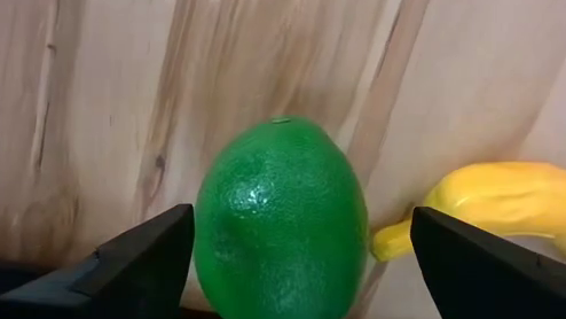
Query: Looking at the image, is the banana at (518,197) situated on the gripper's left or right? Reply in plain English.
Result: Right, as far as I can tell.
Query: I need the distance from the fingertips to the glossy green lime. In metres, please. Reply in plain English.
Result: Around 0.013 m to the glossy green lime.
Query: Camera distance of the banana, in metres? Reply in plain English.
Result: It's about 0.160 m away.
